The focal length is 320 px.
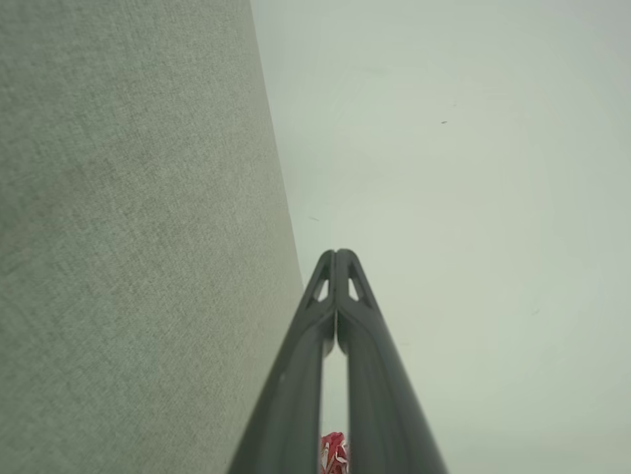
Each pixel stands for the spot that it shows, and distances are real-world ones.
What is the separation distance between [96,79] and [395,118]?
0.464m

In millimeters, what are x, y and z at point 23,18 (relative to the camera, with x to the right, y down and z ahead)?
(-122, -92, 133)

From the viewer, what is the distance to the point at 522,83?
0.455 meters

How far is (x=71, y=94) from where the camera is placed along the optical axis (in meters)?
0.154

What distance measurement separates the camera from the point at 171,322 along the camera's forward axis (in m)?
0.220

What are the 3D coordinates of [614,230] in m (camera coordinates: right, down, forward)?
(0.507, -0.013, 0.499)

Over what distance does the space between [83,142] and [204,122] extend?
5.16 inches

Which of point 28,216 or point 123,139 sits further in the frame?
point 123,139

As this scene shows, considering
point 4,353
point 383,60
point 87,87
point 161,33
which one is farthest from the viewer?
point 383,60

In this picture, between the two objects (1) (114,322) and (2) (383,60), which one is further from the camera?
(2) (383,60)

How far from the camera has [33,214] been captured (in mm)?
135

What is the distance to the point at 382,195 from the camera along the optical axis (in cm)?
56.5

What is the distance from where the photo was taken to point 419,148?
1.751 feet

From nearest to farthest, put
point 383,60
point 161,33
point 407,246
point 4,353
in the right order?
point 4,353, point 161,33, point 383,60, point 407,246

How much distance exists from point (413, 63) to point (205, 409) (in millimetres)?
545

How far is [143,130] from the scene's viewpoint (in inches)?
7.95

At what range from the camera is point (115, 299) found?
0.569 feet

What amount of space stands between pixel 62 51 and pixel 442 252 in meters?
0.568

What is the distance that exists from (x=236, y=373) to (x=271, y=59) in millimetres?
480

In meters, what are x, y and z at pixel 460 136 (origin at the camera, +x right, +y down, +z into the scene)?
(0.238, -0.165, 0.516)

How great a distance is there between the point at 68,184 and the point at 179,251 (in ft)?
0.297

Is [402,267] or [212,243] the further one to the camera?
[402,267]

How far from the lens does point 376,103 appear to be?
54.0cm
